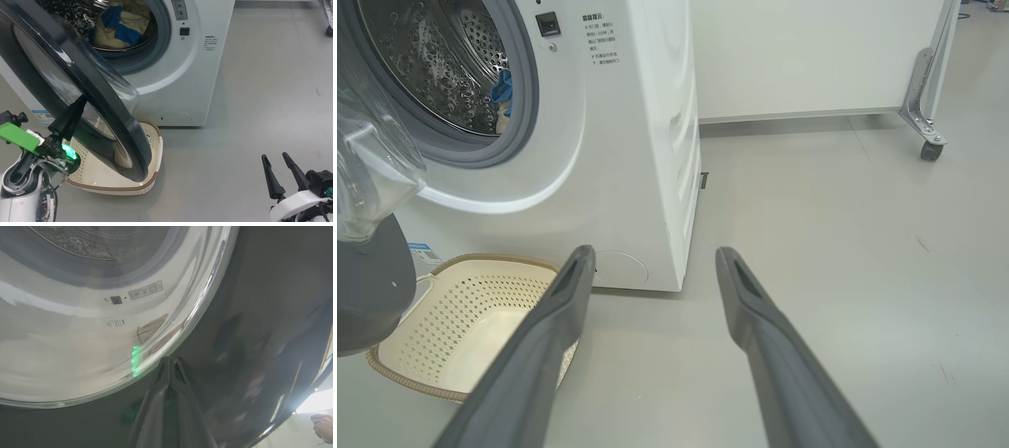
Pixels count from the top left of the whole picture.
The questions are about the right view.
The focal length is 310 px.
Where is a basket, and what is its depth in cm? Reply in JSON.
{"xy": [478, 309], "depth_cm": 63.5}
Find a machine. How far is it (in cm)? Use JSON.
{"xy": [629, 158], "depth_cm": 40.0}
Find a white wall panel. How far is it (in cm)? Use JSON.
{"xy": [808, 57], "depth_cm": 82.3}
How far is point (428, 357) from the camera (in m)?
0.545
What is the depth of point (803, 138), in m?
0.951
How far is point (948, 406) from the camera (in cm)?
39.6
